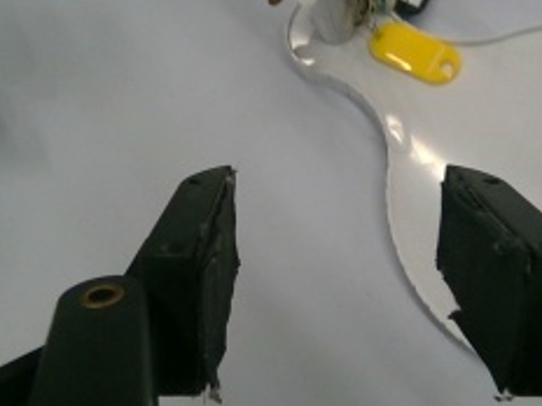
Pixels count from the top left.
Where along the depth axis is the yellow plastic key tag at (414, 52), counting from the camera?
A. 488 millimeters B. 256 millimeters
B
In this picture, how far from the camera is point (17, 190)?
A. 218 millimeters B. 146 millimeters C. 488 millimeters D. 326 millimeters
D
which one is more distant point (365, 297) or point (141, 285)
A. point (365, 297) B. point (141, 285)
A
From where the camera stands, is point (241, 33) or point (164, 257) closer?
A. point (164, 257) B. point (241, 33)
A
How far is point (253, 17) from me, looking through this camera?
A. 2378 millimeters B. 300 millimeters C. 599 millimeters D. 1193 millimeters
B
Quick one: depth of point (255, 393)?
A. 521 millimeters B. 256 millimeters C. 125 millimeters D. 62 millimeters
B
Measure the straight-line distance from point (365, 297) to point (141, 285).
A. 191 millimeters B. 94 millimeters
A
